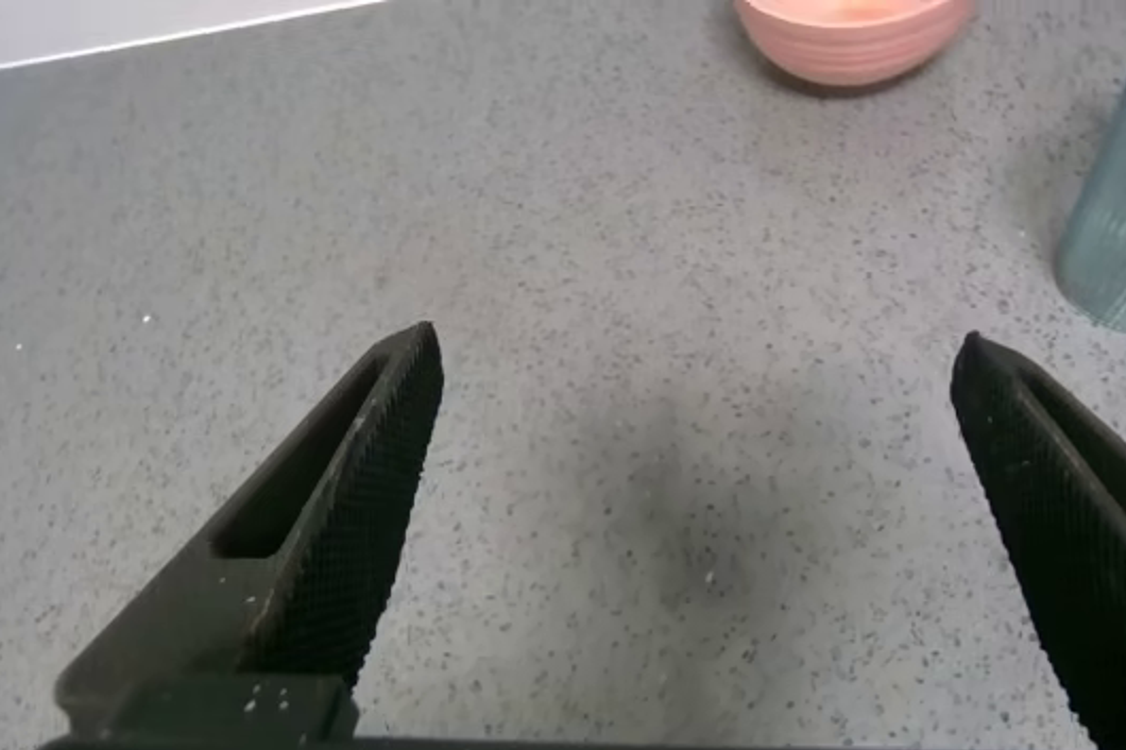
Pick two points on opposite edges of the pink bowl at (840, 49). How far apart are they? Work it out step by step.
True size ≈ 10.0 cm
Opposite edges: (755, 43), (946, 43)
Size in the image = 946 − 755 = 191 px
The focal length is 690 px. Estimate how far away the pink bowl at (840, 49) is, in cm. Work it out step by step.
Depth = focal length × true size / size in the image = 690 × 10.0 / 191 = 36.1 cm
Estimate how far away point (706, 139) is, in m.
0.419
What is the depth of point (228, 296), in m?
0.453
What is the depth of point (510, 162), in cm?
44.8
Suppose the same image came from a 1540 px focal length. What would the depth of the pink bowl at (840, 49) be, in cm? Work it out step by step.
Depth = focal length × true size / size in the image = 1540 × 10.0 / 191 = 80.6 cm
